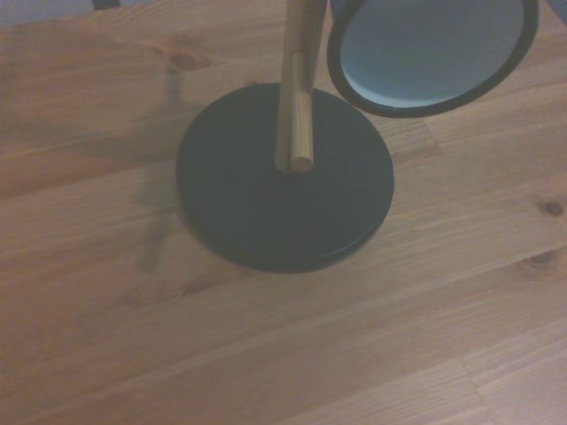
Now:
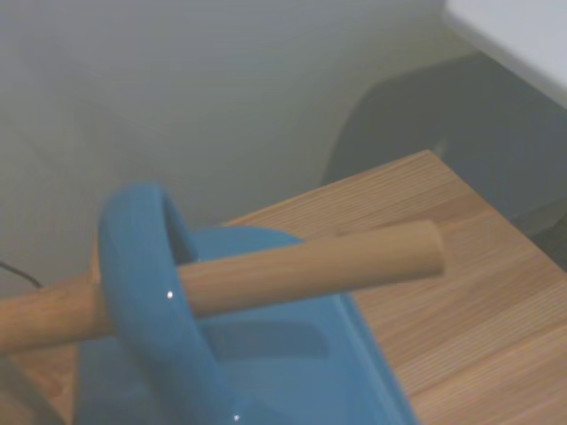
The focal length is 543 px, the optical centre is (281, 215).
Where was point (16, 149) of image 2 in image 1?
out of view
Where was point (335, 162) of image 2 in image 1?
out of view
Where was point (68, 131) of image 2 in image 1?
out of view
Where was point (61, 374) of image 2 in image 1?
[209, 58]
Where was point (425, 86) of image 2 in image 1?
out of view
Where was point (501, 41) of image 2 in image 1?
out of view
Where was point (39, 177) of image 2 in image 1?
out of view
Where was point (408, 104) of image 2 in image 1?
out of view
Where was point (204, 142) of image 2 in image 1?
out of view
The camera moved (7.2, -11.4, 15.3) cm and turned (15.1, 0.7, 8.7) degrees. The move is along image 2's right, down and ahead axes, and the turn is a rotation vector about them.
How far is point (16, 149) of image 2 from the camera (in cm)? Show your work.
Match in image 1: out of view, so can't triangulate
Depth by eye ≈ 58.3 cm
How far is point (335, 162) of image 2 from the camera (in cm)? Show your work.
Match in image 1: out of view, so can't triangulate
Depth by eye ≈ 82.1 cm
